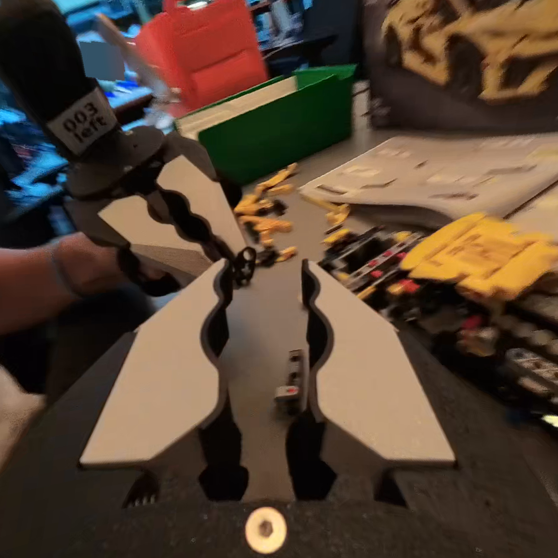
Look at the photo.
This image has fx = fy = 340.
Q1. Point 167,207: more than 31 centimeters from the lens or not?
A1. No.

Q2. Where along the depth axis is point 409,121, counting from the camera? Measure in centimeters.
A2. Approximately 54.7 centimeters.

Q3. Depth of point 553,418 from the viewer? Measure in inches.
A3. Approximately 6.2 inches.

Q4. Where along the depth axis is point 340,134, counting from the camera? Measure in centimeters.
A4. Approximately 60.2 centimeters.

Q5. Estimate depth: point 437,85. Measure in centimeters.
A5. Approximately 48.9 centimeters.

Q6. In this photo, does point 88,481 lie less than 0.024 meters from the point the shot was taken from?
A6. No.

